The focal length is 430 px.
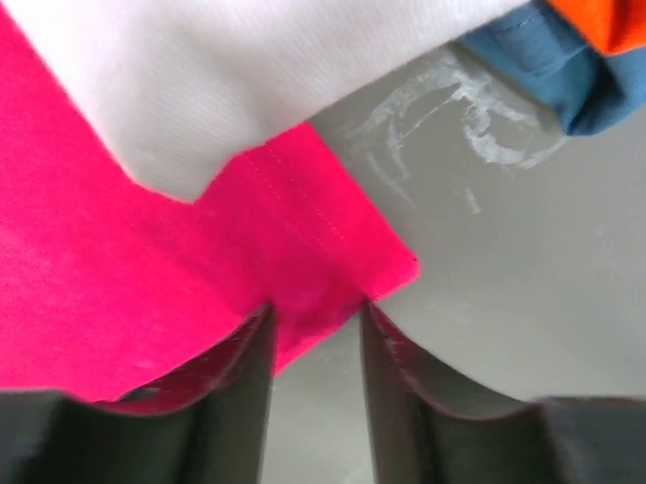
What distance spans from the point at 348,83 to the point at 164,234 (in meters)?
0.103

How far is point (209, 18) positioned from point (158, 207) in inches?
4.06

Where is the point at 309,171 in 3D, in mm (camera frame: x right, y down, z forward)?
(-4, -22, 133)

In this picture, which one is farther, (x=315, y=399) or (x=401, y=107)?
(x=315, y=399)

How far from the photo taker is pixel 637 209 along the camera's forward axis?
0.462 ft

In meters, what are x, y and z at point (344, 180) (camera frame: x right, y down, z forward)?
(0.007, -0.019, 0.135)

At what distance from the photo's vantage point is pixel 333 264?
14.3 cm

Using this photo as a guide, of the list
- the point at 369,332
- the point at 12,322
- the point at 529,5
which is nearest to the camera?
the point at 529,5

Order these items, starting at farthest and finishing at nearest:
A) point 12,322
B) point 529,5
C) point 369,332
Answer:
point 12,322
point 369,332
point 529,5

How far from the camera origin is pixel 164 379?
0.083 meters

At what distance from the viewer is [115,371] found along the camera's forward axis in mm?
156

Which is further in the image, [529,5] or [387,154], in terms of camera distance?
[387,154]

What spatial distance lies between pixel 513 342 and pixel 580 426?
0.453ft

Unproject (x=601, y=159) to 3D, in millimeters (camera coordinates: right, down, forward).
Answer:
(89, -26, 135)

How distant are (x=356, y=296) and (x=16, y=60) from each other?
0.402 ft

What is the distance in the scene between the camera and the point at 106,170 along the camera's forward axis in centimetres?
13.0

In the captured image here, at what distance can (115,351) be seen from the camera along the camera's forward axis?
152 mm

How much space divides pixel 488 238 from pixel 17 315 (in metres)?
0.164

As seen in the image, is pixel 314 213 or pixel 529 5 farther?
pixel 314 213

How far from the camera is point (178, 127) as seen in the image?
1.94 inches

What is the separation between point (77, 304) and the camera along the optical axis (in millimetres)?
145

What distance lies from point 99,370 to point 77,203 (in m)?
0.064

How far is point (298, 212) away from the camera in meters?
0.137
